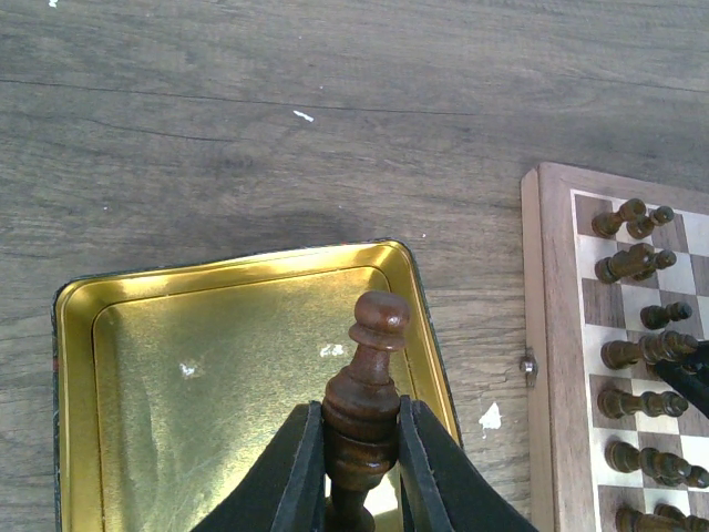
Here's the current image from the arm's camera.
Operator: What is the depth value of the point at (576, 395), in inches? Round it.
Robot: I'd say 10 in.
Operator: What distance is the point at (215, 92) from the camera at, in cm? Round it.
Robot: It's 29 cm away.
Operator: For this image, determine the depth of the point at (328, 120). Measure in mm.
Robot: 307 mm from the camera.
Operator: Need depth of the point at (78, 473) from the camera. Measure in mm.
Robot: 182 mm from the camera.
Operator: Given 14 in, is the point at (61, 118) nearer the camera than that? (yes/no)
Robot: yes
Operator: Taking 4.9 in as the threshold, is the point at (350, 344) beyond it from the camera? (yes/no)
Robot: yes
